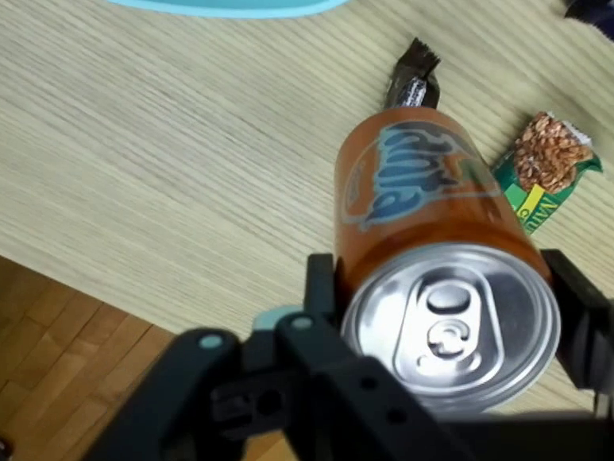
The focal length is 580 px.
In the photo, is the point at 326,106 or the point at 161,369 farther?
the point at 326,106

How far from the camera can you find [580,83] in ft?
1.027

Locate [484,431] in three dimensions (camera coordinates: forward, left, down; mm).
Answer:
(94, -29, 33)

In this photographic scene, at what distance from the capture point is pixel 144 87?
315mm

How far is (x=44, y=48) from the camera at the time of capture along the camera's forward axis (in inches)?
11.98

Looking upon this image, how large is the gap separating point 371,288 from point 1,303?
133.2cm

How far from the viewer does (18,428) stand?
1490 mm

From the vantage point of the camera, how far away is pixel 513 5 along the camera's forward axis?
0.292m

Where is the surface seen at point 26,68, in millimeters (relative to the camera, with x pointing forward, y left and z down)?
(310, 146, -85)

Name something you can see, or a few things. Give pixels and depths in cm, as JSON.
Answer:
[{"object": "orange Fanta can", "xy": [414, 188], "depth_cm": 15.5}]

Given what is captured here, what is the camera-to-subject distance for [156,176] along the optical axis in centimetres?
34.2

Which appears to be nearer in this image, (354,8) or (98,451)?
(98,451)

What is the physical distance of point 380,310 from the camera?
141 millimetres

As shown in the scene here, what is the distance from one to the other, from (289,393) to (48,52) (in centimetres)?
25.9

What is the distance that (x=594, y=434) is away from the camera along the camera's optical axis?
9.3cm

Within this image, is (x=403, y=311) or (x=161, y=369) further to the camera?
(x=403, y=311)

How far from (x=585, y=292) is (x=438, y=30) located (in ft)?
0.657

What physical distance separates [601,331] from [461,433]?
0.174 ft
